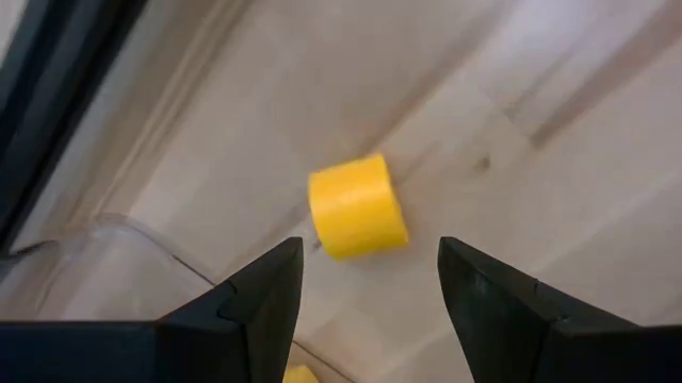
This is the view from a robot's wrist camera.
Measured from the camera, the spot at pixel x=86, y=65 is 12.3 cm away.
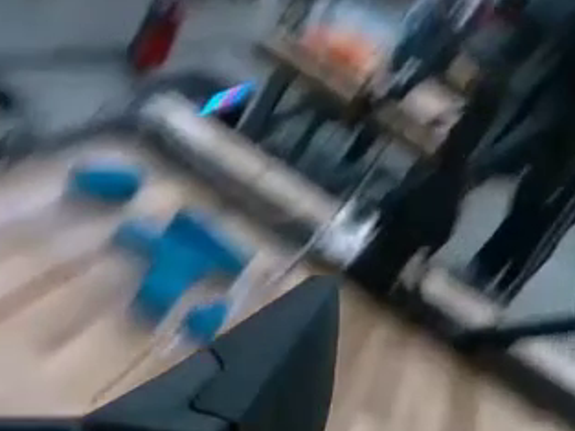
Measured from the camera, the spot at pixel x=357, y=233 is 79.7 cm away.
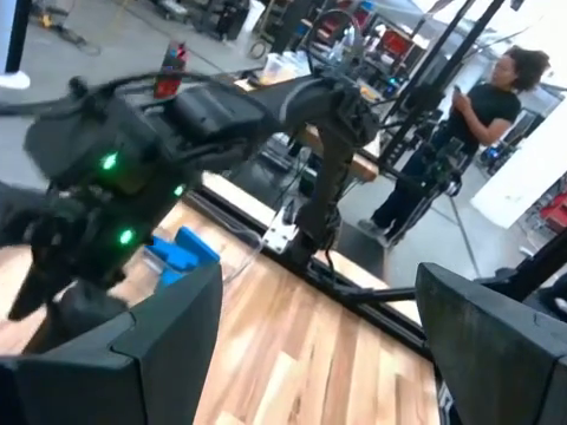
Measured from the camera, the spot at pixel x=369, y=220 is 326.6 cm away.
